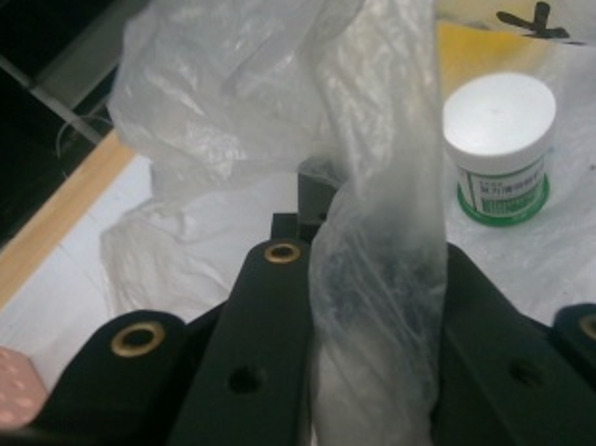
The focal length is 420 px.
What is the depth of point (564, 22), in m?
0.229
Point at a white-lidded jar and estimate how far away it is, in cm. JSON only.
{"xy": [498, 110], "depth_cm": 15.2}
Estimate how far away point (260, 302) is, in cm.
6.9
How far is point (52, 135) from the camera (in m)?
1.444
